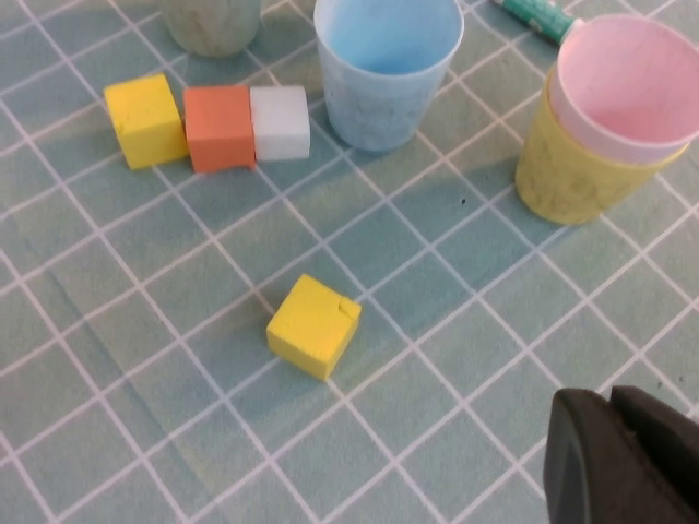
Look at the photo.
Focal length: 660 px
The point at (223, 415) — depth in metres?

0.350 m.

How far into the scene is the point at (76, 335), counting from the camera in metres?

0.365 m.

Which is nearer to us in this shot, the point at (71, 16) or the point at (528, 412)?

The point at (528, 412).

